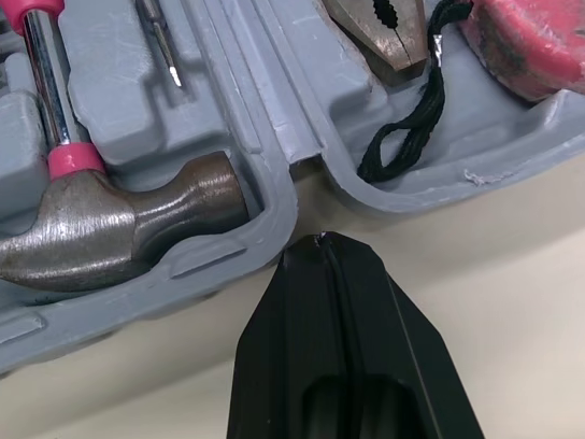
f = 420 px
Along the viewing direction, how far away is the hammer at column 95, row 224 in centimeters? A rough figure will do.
9 cm
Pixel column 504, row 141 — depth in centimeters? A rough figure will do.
10 cm
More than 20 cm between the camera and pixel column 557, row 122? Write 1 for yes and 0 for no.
0
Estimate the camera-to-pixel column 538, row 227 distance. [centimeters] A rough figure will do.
10 cm
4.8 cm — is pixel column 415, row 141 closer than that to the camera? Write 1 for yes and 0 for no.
0
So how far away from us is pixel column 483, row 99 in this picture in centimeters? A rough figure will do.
11 cm
